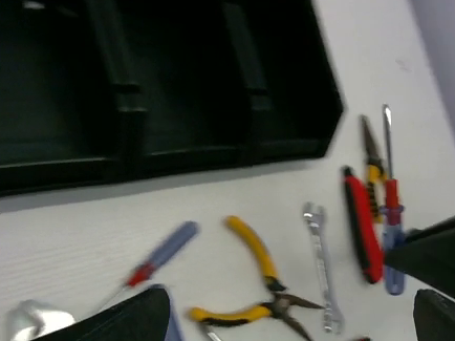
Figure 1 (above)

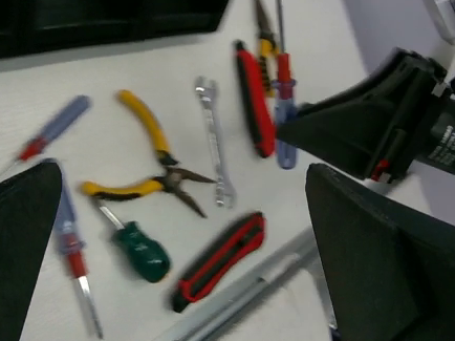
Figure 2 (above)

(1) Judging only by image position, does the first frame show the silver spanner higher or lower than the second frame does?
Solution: Lower
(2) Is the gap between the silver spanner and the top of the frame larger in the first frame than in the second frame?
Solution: Yes
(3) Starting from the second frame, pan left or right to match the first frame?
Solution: Left
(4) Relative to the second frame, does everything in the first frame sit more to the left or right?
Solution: Right
